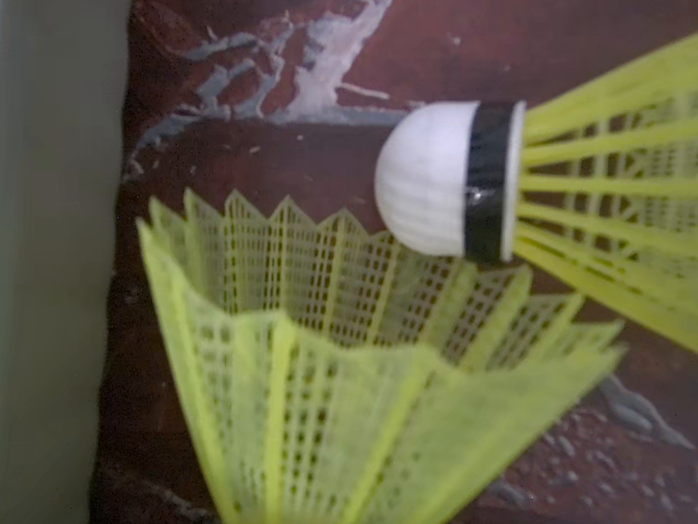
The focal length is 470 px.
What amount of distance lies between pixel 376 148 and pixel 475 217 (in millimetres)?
33

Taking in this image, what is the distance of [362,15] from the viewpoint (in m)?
0.11

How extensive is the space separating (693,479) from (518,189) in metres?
0.07

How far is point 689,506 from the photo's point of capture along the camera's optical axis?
9.9cm

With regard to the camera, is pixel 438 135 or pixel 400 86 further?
pixel 400 86

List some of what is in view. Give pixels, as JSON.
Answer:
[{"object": "neon yellow-green plastic shuttlecock", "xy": [346, 427]}]

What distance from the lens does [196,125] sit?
10.5cm

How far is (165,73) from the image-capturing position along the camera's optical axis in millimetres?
106

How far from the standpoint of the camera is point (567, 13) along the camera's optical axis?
0.348ft

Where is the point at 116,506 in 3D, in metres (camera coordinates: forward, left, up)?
(0.099, 0.052, -0.051)

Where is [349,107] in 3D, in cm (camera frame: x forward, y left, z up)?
(10.5, 0.1, 3.1)

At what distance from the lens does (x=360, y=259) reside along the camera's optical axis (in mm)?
102

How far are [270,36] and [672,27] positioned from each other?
0.08 m

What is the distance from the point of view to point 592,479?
10.0 cm

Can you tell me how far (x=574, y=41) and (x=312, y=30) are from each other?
55mm

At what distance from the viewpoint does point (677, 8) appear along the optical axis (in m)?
0.11

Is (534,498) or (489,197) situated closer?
(489,197)
